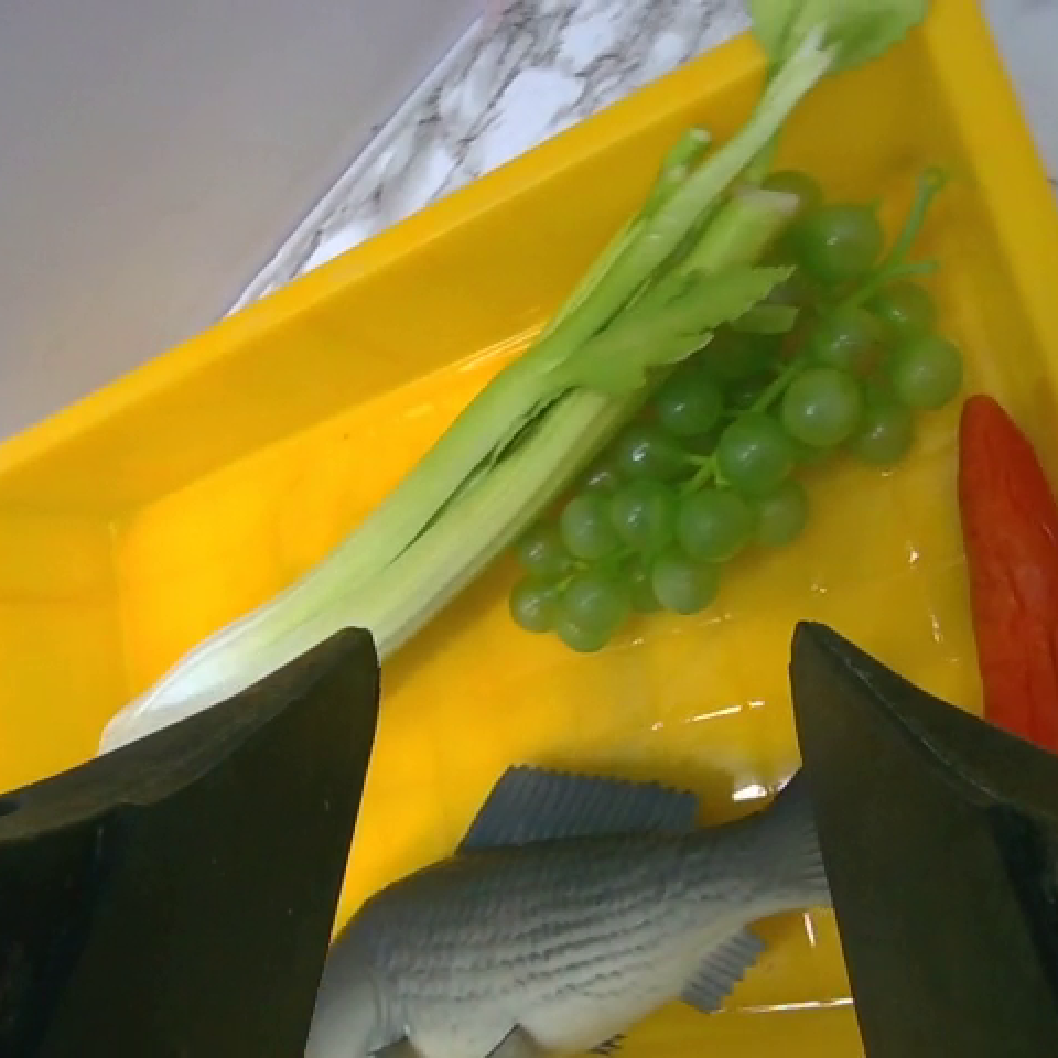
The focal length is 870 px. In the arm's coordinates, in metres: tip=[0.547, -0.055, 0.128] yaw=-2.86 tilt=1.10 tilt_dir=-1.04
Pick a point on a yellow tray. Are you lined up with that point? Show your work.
Yellow tray: pixel (162, 505)
Spot straight below the gripper: (762, 657)
Error right in the picture ≈ -0.248 m
Error up in the picture ≈ 0.068 m
Picture right, in the arm's axes = (cos(yaw), sin(yaw)) = (cos(-2.86), sin(-2.86)) = (-0.961, -0.278)
Picture up, in the arm's axes = (-sin(yaw), cos(yaw)) = (0.278, -0.961)
Move = error right × picture right + error up × picture up = -0.248 × (-0.961, -0.278) + 0.068 × (0.278, -0.961) = (0.257, 0.004) m
New position = tip + move = (0.547, -0.055) + (0.257, 0.004) = (0.804, -0.051) m
Distance to move = √(0.257² + 0.004²) = 0.257 m
Lined up (within 0.02 m)? 0.257 ≥ 0.02, so no
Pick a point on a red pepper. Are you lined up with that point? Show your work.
Red pepper: pixel (1043, 655)
Spot straight below the gripper: (762, 657)
Error right in the picture ≈ 0.071 m
Error up in the picture ≈ -0.002 m
Picture right, in the arm's axes = (cos(yaw), sin(yaw)) = (cos(-2.86), sin(-2.86)) = (-0.961, -0.278)
Picture up, in the arm's axes = (-sin(yaw), cos(yaw)) = (0.278, -0.961)
Move = error right × picture right + error up × picture up = 0.071 × (-0.961, -0.278) + (-0.002) × (0.278, -0.961) = (-0.069, -0.018) m
New position = tip + move = (0.547, -0.055) + (-0.069, -0.018) = (0.478, -0.073) m
Distance to move = √((-0.069)² + (-0.018)²) = 0.071 m
Lined up (within 0.02 m)? 0.071 ≥ 0.02, so no
